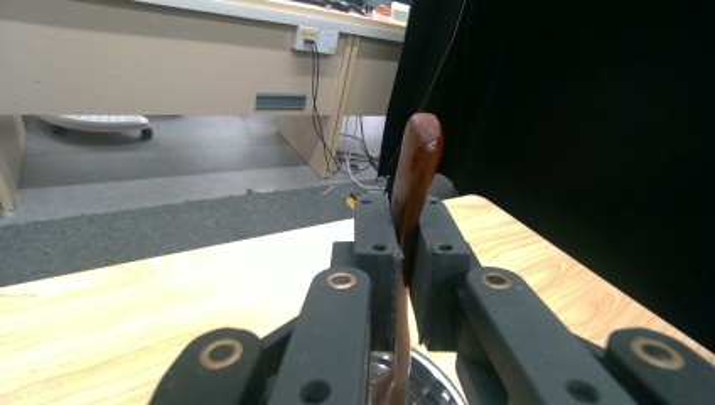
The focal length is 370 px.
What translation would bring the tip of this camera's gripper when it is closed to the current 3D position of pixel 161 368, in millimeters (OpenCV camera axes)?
(-153, 113, 149)

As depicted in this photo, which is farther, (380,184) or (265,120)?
(265,120)

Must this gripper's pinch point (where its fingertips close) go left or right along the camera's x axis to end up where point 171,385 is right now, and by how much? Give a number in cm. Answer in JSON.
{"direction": "left", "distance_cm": 3.5}

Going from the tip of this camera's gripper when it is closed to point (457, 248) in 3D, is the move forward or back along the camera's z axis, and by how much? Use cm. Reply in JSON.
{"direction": "back", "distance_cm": 3.4}

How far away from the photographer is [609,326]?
1.347 feet

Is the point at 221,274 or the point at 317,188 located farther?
the point at 317,188

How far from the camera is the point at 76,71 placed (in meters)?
1.06

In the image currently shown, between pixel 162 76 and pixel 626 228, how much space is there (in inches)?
59.62

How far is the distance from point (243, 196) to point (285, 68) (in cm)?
53.3

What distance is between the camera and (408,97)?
1.44 meters

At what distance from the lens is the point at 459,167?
5.331 feet

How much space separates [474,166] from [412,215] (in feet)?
5.06

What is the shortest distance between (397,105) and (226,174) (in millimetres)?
793

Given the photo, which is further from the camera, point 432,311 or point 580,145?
point 580,145

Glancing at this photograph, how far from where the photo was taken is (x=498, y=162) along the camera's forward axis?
56.58 inches

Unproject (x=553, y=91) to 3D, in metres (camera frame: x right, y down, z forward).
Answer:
(0.653, -0.368, 1.216)

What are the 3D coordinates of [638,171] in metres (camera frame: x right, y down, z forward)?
(0.796, -0.088, 1.032)

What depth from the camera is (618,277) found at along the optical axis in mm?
1103

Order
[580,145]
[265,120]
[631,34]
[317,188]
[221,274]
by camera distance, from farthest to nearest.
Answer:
[265,120] > [317,188] > [580,145] > [631,34] > [221,274]

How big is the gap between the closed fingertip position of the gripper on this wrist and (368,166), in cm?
185.8

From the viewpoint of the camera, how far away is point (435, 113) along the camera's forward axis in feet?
4.79

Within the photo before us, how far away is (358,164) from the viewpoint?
195.9 centimetres

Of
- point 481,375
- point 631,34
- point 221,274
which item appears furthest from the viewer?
point 631,34

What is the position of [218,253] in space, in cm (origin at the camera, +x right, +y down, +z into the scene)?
(-14.3, 5.3, 37.1)

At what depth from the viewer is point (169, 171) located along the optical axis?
60.14 inches

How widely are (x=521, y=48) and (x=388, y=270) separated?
57.88 inches

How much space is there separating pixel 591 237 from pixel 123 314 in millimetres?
1270
